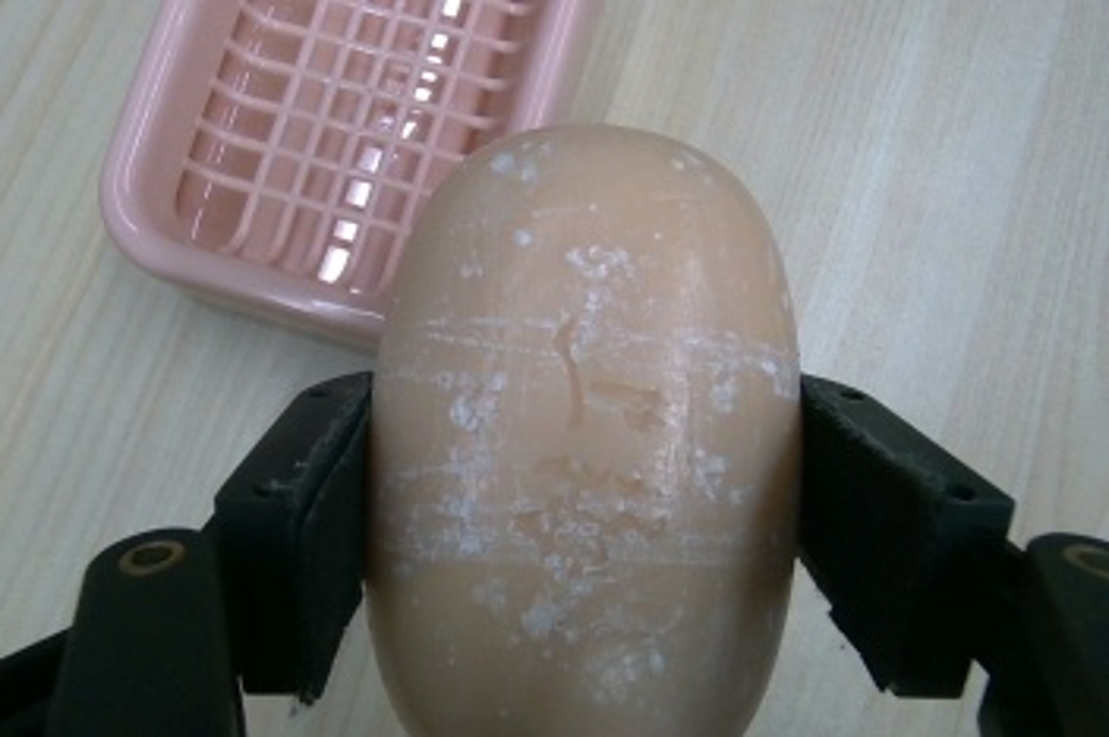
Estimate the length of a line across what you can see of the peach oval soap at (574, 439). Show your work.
Actual size ~ 5.2 cm
Opposite edges: (373, 439), (798, 439)
Apparent size = 798 - 373 = 425 px
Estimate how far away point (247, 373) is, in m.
0.17
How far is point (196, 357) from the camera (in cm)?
16.8
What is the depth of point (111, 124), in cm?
17.4
